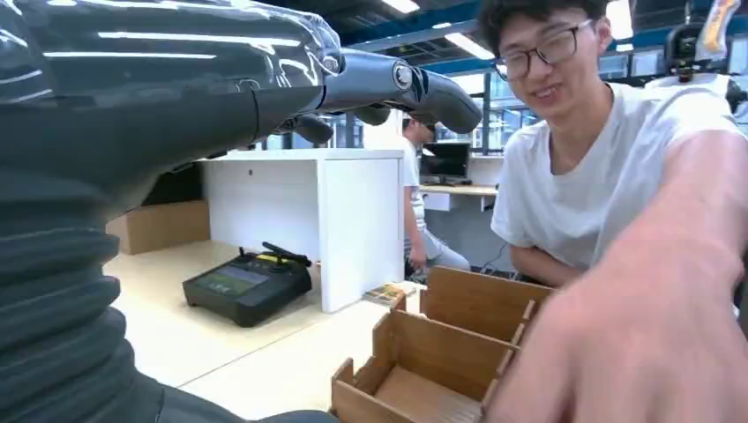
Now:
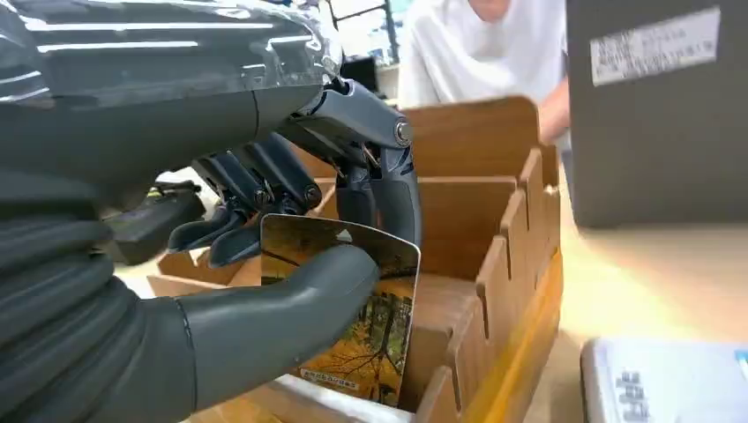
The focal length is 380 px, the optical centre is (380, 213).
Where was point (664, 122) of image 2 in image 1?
out of view
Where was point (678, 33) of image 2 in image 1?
out of view
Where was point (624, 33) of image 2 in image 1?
out of view
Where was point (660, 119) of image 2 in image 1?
out of view
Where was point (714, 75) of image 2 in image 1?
out of view
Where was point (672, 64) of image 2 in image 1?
out of view
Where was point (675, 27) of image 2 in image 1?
out of view
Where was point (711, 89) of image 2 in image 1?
out of view
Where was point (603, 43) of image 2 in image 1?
out of view
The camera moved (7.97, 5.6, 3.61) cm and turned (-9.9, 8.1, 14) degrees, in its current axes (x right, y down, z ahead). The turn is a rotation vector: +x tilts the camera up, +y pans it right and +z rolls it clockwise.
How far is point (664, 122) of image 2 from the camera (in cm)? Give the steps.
Same point in image 1: out of view, so can't triangulate
Depth ≈ 25.6 cm
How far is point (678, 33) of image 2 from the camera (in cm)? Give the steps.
Same point in image 1: out of view, so can't triangulate
Depth ≈ 22.6 cm
